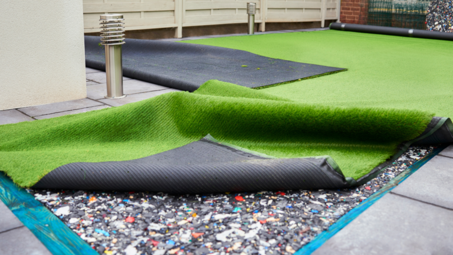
Quick one: depth of the stainless steel bollard light @ (x=113, y=53)?
Options: 3.20 metres | 2.19 metres
=> 3.20 metres
What's the span of the stainless steel bollard light @ (x=113, y=53) along its longest direction?
Options: 0.45 metres | 0.96 metres
=> 0.45 metres
